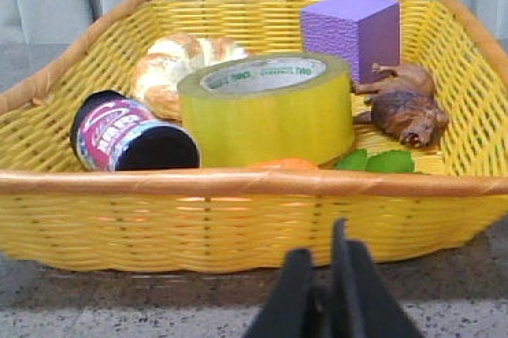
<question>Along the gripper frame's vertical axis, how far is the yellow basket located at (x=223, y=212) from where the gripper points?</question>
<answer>Down 2.5 in.</answer>
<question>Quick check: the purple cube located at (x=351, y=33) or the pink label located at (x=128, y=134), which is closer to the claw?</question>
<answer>The pink label.</answer>
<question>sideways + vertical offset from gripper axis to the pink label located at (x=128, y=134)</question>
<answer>Left 4.0 in, down 2.5 in.</answer>
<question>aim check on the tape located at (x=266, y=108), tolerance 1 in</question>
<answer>No.</answer>
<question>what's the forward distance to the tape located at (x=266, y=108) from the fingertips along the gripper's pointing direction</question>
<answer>~10.3 in.</answer>
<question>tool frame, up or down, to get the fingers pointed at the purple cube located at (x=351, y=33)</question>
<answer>Down.</answer>
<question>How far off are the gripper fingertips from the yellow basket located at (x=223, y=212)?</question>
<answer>~6.5 in.</answer>
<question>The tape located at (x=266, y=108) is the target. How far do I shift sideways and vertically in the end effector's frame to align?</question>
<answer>Left 1.3 in, down 2.4 in.</answer>
